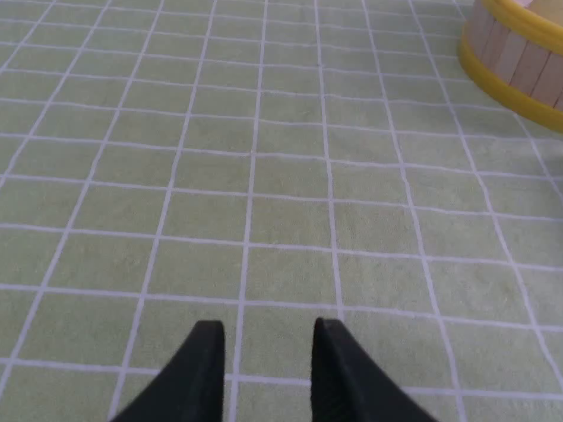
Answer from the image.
From the camera's point of view, is the surface at (326, 288) more than 14 cm away? (yes/no)
yes
Camera-to-surface at (106, 88) range?
39.7 cm
What distance is the surface at (420, 41) from the camera at?
50.8 cm
For this image, is the surface at (114, 343) less than 60 cm away from the camera? (yes/no)
yes
